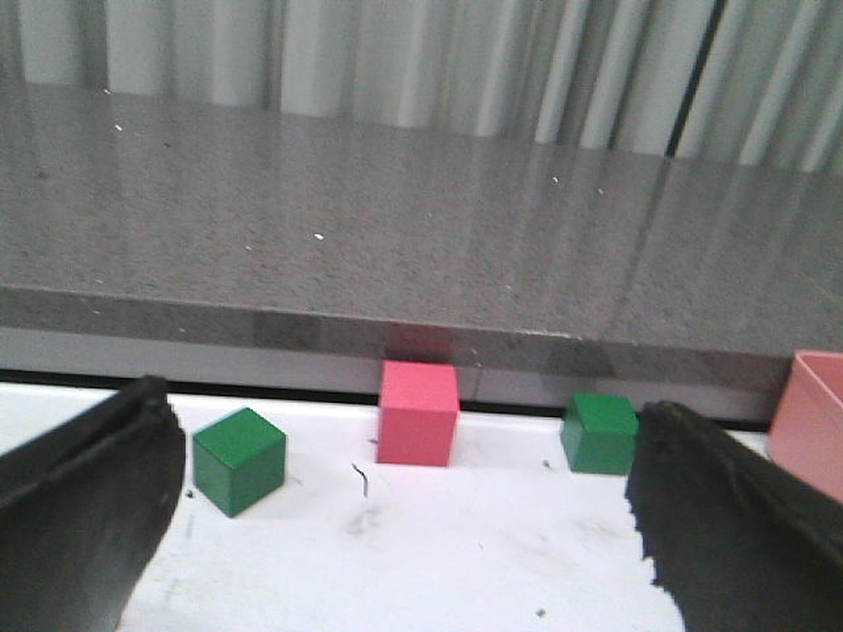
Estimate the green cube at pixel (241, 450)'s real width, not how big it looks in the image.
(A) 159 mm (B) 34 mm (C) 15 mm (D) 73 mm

(D) 73 mm

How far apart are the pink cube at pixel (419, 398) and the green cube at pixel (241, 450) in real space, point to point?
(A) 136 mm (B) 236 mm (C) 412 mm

(A) 136 mm

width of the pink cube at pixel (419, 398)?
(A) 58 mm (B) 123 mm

(A) 58 mm

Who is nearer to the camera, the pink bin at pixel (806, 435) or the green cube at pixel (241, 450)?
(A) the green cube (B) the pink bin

(A) the green cube

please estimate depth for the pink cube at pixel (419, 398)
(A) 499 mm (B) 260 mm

(A) 499 mm

